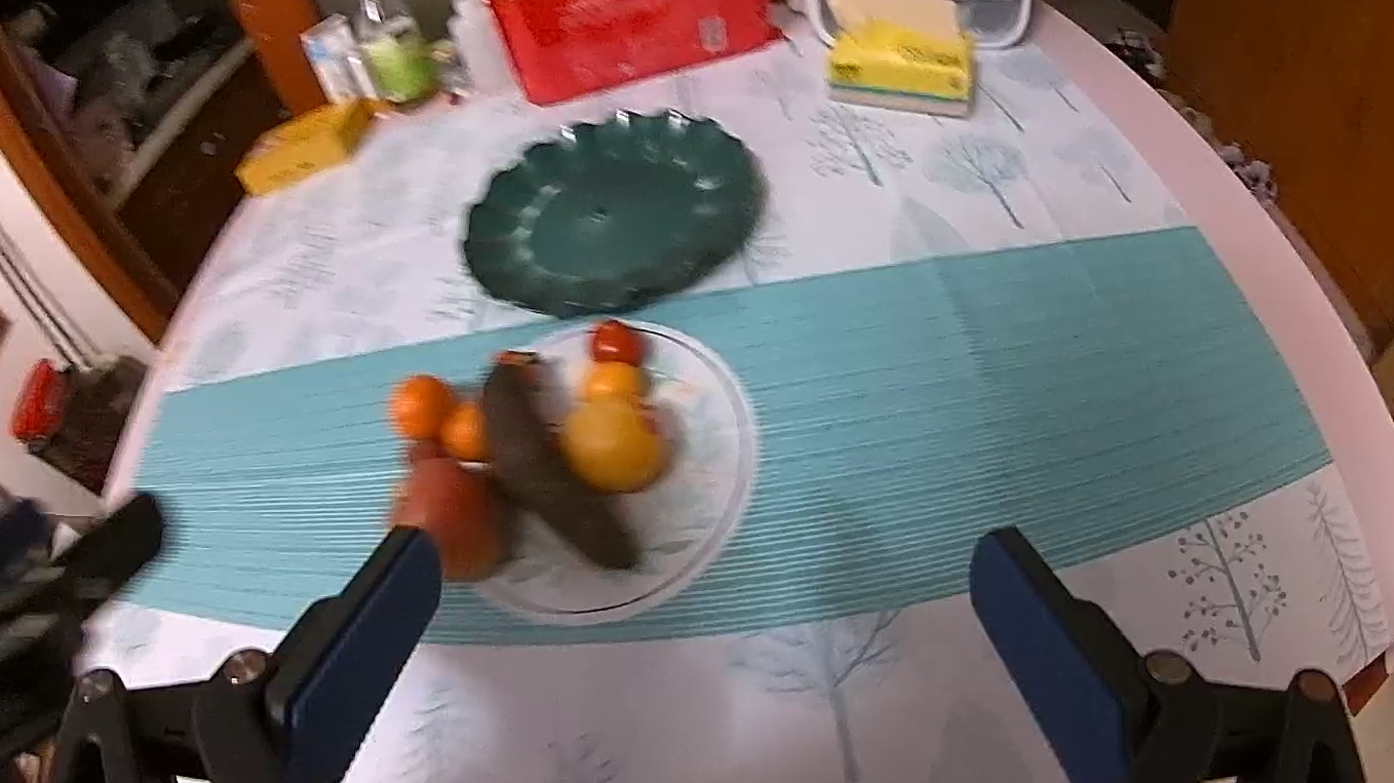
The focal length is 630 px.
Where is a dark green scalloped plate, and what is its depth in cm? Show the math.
Position in the image: (615, 213)
Opposite edges: (464, 258), (756, 171)
Size in pixels = √((756 − 464)² + (258 − 171)²) = 305 px
Physical size ≈ 23.7 cm
Distance from the camera = focal length × physical size ÷ size in pixels = 630 × 23.7 ÷ 305 = 49.0 cm
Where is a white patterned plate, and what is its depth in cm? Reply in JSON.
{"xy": [690, 510], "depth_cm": 33.5}
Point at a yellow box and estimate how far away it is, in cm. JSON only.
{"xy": [319, 140], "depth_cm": 64.6}
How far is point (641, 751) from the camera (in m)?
0.257
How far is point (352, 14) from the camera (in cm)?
69.6
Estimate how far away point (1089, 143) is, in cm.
47.7
